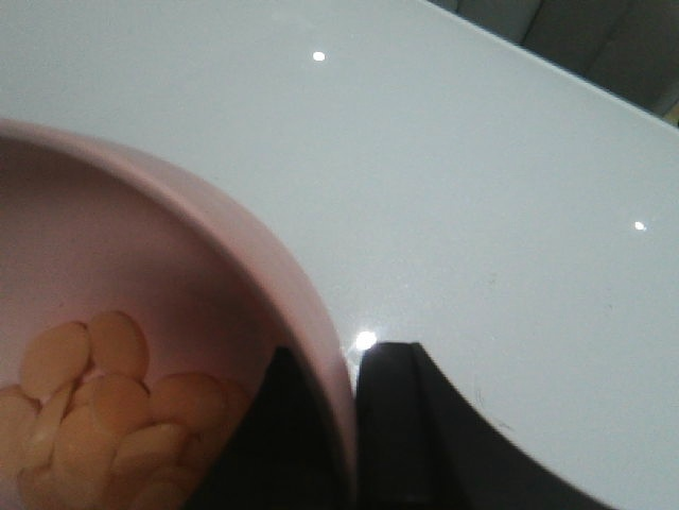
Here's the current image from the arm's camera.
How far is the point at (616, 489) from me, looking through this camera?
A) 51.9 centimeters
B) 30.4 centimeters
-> B) 30.4 centimeters
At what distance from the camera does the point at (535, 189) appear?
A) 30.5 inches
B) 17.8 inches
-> B) 17.8 inches
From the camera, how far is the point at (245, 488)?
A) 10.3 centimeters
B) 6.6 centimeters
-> B) 6.6 centimeters
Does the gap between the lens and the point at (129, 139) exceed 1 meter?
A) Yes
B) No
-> B) No
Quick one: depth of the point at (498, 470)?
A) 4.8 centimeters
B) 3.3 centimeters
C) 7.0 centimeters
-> C) 7.0 centimeters
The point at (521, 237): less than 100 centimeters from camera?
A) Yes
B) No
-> A) Yes
